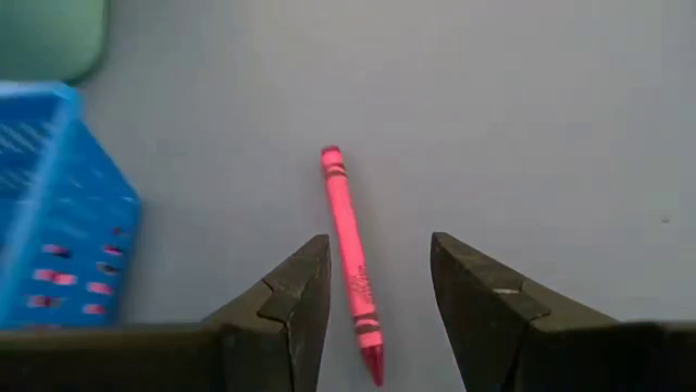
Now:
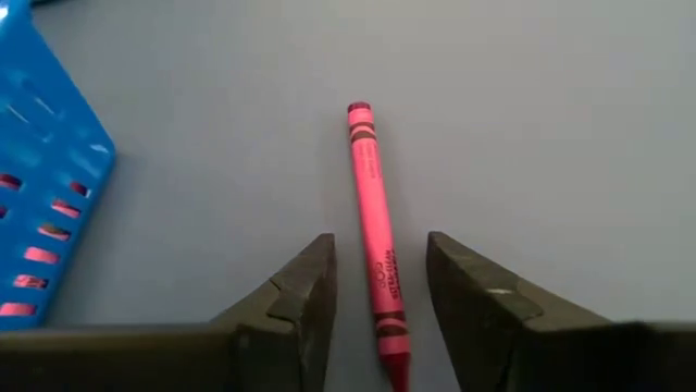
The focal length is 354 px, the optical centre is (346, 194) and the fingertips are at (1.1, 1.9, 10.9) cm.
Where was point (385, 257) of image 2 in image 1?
[358, 271]
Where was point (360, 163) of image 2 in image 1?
[334, 196]
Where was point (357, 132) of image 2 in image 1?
[330, 171]
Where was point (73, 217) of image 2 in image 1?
[118, 256]
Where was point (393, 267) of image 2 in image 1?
[365, 278]
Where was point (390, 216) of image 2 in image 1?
[361, 237]
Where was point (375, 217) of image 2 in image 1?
[349, 238]
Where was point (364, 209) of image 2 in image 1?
[340, 232]
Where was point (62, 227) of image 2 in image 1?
[113, 269]
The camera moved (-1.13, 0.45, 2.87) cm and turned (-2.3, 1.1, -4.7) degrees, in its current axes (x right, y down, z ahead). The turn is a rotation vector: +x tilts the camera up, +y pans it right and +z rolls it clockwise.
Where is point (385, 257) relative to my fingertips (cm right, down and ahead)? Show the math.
In image 1: (358, 271)
Lens distortion: small
Without the rotation = (358, 271) rotated by (2.3, -1.1, 4.7) degrees = (345, 257)
Shift in x = 345 - 385 = -40 px
Pixels from centre = 345 - 346 = -1 px
Depth = (focal length * move right - pixels from centre * move ahead) / shift = (354 * (-1.13) - (-1) * 2.87) / (-40) = (-400.02 - (-2.87)) / (-40) = -397.15 / (-40) = 9.9 cm
Right of the camera = (x - centre x) * depth / focal length = (385 - 346) * 9.9 / 354 = 1.1 cm
Down from the camera = (y - centre y) * depth / focal length = (257 - 194) * 9.9 / 354 = 1.8 cm
Offset = (right, down, depth) - fingertips = (1.1, 1.8, 9.9) - (1.1, 1.9, 10.9) = (0.0, -0.1, -1.0) cm
Would the fingertips close on that exact spot? yes
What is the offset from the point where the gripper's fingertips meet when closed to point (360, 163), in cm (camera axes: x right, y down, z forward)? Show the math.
In image 1: (334, 196)
Lens distortion: small
Without the rotation = (334, 196) rotated by (2.3, -1.1, 4.7) degrees = (328, 181)
Shift in x = 328 - 360 = -32 px
Pixels from centre = 328 - 346 = -18 px
Depth = (focal length * move right - pixels from centre * move ahead) / shift = (354 * (-1.13) - (-18) * 2.87) / (-32) = (-400.02 - (-51.66)) / (-32) = -348.36 / (-32) = 10.9 cm
Right of the camera = (x - centre x) * depth / focal length = (360 - 346) * 10.9 / 354 = 0.4 cm
Down from the camera = (y - centre y) * depth / focal length = (163 - 194) * 10.9 / 354 = -1.0 cm
Offset = (right, down, depth) - fingertips = (0.4, -1.0, 10.9) - (1.1, 1.9, 10.9) = (-0.7, -2.9, 0.0) cm
Would the fingertips close on that exact spot? no
